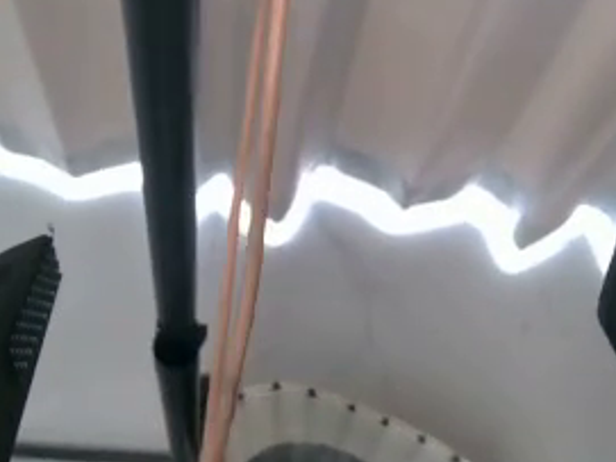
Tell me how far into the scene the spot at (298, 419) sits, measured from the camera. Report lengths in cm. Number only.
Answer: 74.4
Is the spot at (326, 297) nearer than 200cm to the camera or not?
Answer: Yes
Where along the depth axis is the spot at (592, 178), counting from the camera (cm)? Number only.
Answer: 112.6
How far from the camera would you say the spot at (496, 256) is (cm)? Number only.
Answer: 125.6
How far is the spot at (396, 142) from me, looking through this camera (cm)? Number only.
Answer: 113.1
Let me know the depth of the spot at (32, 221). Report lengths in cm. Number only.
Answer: 118.5
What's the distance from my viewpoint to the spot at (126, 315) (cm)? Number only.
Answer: 114.7
